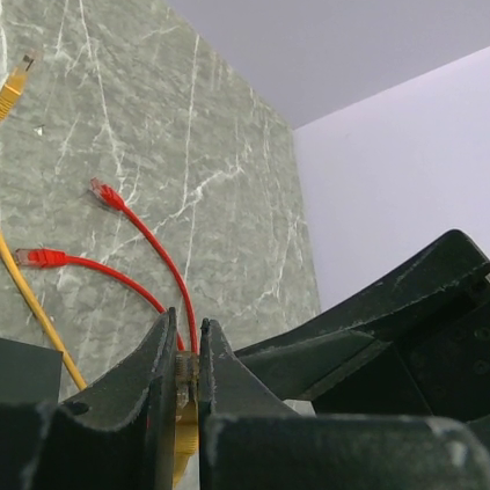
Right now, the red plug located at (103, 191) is 291 millimeters from the gripper tips.
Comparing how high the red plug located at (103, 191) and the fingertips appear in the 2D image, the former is higher.
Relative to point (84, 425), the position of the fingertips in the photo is higher.
